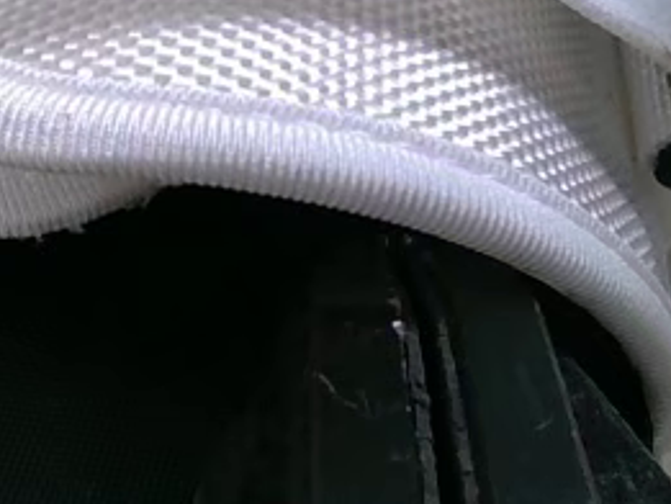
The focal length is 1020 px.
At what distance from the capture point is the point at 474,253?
0.234 feet

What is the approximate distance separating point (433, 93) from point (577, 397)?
0.083 ft

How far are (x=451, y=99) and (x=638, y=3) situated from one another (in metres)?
0.020

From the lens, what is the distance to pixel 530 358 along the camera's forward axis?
65 millimetres

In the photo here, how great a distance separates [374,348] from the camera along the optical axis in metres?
0.064

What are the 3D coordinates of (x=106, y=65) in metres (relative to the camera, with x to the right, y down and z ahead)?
(-0.018, -0.014, 0.077)

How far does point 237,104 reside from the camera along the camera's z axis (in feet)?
0.242

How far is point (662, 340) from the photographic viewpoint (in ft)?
0.292

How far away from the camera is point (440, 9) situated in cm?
8.4

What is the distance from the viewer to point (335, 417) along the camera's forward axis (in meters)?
0.061

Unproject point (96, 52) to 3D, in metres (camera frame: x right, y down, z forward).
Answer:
(-0.019, -0.016, 0.077)

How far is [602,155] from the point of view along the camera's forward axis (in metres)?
0.088

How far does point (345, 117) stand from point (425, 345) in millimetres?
19

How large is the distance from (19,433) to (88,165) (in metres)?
0.030

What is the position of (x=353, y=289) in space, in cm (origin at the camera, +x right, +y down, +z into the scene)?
(0.1, 0.2, 6.7)

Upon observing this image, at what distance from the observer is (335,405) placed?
0.062m

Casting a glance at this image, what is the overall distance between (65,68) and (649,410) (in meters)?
0.061
